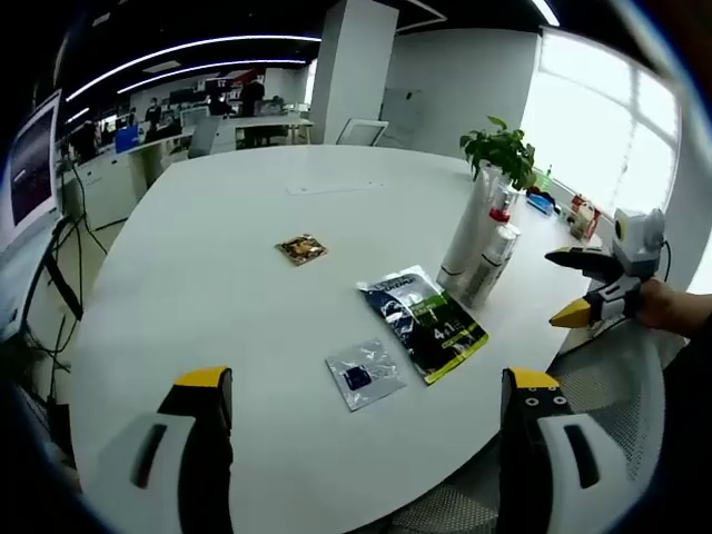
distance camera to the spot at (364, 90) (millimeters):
2311
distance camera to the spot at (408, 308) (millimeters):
291
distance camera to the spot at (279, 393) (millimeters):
188
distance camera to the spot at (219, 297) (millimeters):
262
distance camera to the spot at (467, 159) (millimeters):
979
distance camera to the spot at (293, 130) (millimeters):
2768
